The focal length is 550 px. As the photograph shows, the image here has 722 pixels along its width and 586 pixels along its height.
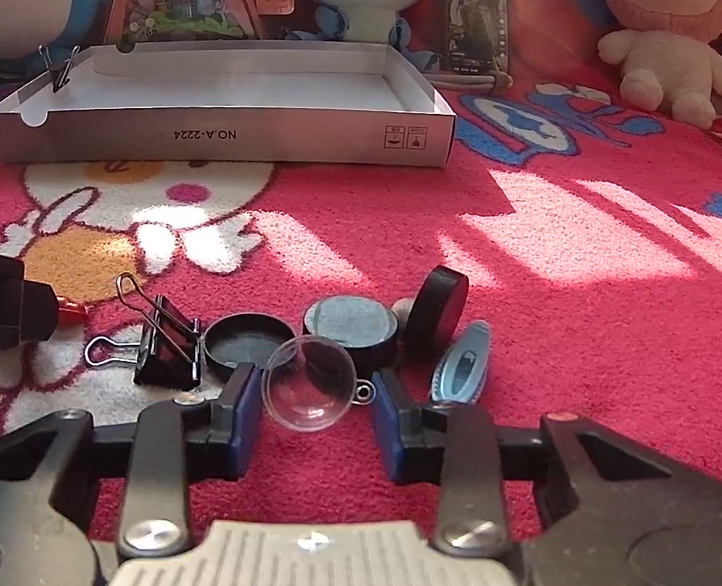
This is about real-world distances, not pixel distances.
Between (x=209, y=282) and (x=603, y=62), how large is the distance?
1.858 ft

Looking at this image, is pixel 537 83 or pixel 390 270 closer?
pixel 390 270

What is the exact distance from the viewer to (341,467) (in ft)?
0.514

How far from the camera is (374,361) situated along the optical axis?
0.593 feet

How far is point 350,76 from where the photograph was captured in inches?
19.48

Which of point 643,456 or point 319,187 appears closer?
point 643,456

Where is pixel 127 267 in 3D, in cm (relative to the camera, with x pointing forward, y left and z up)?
(22.5, 10.2, 1.0)

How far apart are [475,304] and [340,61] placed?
358 mm

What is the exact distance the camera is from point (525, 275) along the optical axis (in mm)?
252

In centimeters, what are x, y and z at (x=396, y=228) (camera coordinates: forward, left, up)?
(27.7, -1.8, 3.3)

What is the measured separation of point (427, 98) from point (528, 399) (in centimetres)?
26.5

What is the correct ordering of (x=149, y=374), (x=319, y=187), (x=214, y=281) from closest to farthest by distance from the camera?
1. (x=149, y=374)
2. (x=214, y=281)
3. (x=319, y=187)

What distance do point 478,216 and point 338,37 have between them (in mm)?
303

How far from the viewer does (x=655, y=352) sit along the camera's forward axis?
0.209 meters

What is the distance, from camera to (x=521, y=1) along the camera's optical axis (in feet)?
1.843

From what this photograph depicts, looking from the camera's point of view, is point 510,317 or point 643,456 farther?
point 510,317

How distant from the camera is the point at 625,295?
24.1 centimetres

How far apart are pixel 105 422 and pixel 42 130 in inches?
8.86

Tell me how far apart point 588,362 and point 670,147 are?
33.7cm

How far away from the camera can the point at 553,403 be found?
184mm

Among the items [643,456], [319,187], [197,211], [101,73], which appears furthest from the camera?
[101,73]

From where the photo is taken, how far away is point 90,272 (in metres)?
0.218

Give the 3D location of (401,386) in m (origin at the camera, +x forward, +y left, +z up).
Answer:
(0.123, -0.009, -0.021)
